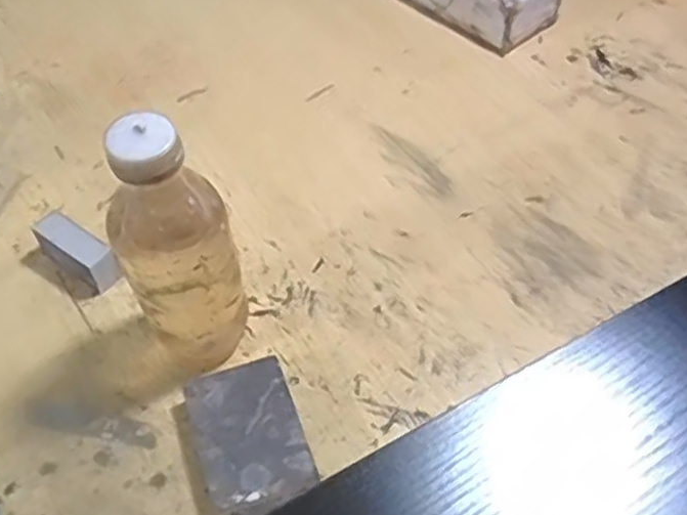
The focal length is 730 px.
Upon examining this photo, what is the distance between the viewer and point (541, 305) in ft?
1.931

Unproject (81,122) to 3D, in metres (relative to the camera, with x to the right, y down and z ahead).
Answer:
(-0.259, -0.134, 0.743)

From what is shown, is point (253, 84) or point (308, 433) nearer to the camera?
point (308, 433)

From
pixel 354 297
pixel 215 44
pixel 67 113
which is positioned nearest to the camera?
pixel 354 297

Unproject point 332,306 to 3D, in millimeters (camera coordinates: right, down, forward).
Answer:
(-9, 40, 591)

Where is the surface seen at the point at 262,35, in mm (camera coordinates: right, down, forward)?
(-91, -252, 839)

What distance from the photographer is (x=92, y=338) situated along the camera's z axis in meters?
0.572

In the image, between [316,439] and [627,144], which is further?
[627,144]

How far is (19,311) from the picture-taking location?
0.587 meters

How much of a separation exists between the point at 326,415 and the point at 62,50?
530 millimetres

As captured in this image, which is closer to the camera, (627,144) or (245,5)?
(627,144)

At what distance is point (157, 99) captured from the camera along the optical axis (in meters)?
0.766

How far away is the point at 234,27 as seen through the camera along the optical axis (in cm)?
85.2

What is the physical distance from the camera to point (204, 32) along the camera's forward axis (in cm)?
84.4

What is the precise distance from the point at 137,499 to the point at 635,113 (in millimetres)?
593

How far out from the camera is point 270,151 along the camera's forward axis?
712 millimetres

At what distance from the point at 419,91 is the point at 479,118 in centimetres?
7.2

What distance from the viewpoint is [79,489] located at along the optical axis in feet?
1.634

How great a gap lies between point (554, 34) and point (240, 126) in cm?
39.0

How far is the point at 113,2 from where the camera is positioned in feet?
2.864

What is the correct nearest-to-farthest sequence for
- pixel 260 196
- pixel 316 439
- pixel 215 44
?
1. pixel 316 439
2. pixel 260 196
3. pixel 215 44

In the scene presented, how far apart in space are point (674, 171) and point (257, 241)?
15.78 inches

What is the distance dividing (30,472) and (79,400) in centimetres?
5.7
